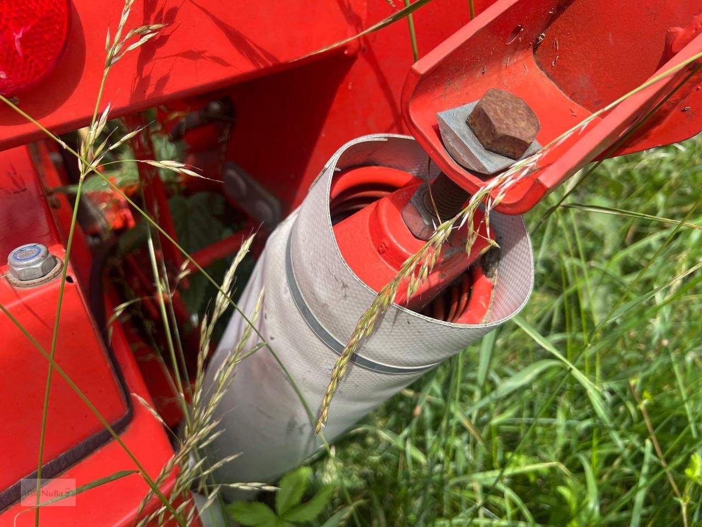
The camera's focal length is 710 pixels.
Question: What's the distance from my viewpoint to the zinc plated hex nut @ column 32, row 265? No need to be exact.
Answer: Roughly 35 centimetres from the viewpoint.

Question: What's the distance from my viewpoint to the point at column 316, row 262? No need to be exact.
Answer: Roughly 37 centimetres from the viewpoint.

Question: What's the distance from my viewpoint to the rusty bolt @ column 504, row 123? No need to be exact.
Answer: Roughly 34 centimetres from the viewpoint.

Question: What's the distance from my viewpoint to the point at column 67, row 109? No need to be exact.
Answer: Roughly 33 centimetres from the viewpoint.

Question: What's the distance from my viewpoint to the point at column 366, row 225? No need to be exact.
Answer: Roughly 40 centimetres from the viewpoint.

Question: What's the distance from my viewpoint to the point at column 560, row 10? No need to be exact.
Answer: Roughly 39 centimetres from the viewpoint.

